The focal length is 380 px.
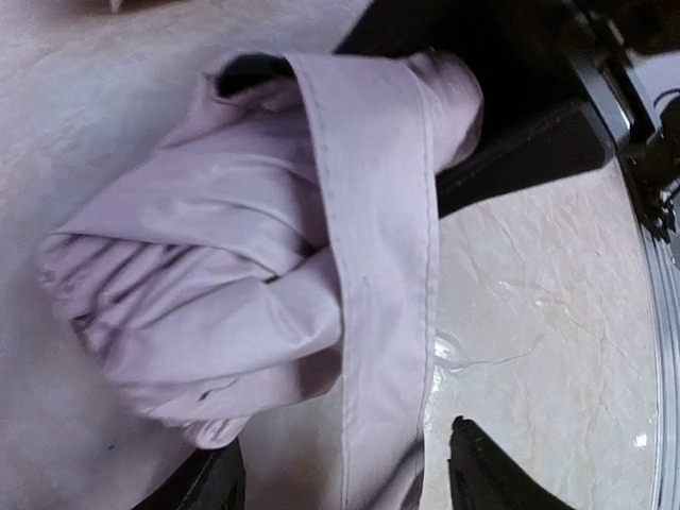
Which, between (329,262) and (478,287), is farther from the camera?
(478,287)

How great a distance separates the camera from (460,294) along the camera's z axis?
17.6 centimetres

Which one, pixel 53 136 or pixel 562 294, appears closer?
pixel 53 136

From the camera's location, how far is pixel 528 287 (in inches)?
7.79

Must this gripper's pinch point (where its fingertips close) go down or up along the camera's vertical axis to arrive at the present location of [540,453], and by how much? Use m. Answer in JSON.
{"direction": "down", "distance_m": 0.046}

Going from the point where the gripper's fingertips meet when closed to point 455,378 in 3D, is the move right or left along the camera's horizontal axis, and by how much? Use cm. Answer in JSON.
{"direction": "right", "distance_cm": 4.8}

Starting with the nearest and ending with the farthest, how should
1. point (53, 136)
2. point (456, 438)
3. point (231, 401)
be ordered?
point (231, 401) → point (456, 438) → point (53, 136)

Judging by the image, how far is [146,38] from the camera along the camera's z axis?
188mm

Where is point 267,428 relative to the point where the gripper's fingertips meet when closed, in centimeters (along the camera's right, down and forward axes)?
(-2.6, 0.8, 2.3)

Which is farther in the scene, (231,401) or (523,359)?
(523,359)

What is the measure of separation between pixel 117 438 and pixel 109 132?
5.26 inches

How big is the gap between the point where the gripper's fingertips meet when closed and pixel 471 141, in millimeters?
90

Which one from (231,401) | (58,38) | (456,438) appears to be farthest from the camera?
(58,38)

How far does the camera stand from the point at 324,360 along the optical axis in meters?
0.07

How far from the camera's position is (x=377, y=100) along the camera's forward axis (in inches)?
2.67

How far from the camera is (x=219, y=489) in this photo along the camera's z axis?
0.06 m

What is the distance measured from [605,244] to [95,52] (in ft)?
1.31

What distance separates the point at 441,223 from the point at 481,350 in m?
0.07

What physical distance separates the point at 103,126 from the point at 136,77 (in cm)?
4.3

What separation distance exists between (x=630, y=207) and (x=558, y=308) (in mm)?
250

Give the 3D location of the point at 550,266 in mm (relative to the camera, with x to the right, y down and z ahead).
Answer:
(135, 7, 216)

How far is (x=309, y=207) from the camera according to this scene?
2.51 inches

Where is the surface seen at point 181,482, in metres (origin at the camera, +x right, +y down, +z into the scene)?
(-0.031, 0.044, 0.059)

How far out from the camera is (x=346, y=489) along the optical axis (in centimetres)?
7.2

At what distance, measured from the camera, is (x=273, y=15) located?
24.7 cm

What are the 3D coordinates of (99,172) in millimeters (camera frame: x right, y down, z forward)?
(-105, -36, 137)

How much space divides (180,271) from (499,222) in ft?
0.67
